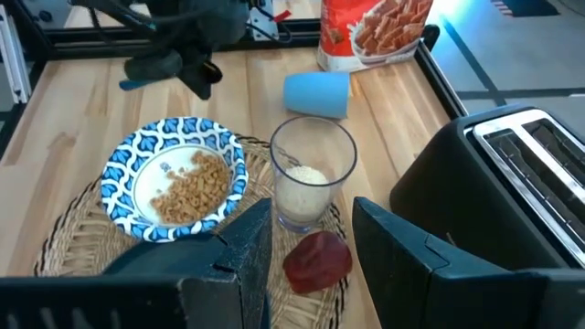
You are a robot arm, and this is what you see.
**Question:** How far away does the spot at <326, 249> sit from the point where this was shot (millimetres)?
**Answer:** Around 332 mm.

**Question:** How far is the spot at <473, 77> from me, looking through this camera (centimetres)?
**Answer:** Looks like 195.2 cm.

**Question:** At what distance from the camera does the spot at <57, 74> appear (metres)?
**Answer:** The camera is 0.545 m from the spot at <57, 74>.

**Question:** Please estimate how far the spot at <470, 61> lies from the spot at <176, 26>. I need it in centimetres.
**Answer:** About 226.4 cm.

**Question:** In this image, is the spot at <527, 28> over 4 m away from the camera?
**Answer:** No.

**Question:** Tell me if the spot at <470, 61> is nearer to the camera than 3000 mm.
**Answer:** Yes.

